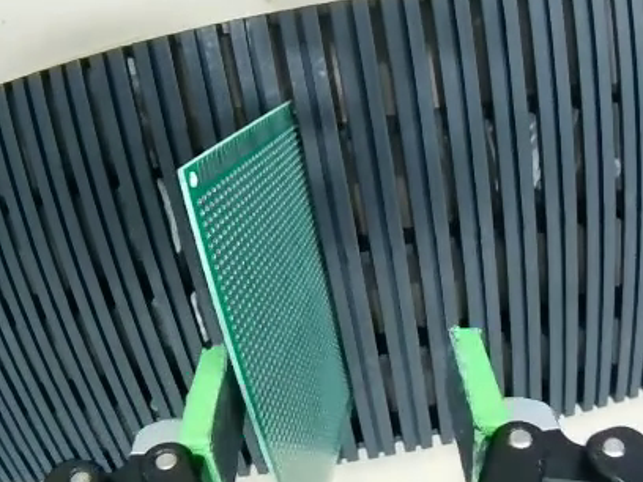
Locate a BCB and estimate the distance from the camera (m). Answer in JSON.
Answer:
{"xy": [263, 301], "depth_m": 0.145}

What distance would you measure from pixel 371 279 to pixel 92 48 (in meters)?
0.132

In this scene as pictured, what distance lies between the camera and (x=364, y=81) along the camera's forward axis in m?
0.173

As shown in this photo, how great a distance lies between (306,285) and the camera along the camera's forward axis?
179 mm

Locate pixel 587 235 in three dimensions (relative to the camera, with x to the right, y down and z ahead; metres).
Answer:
(0.096, -0.002, 0.191)

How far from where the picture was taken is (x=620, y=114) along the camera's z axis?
0.583ft

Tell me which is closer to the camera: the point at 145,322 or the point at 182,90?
the point at 182,90

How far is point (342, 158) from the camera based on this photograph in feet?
0.597

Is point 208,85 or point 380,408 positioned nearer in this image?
point 208,85

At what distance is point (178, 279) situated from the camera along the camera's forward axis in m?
0.197

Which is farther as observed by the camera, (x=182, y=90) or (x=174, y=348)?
(x=174, y=348)

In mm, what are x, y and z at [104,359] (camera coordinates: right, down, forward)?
(-84, 46, 208)

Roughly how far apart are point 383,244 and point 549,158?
64 millimetres

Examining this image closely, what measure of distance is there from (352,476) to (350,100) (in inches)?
6.93

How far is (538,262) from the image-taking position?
198 mm

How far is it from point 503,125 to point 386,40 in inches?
1.85

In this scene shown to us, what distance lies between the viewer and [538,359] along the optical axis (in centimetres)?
21.1

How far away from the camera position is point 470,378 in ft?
0.399

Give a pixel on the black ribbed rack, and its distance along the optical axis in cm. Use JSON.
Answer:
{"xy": [579, 177], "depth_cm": 18.6}
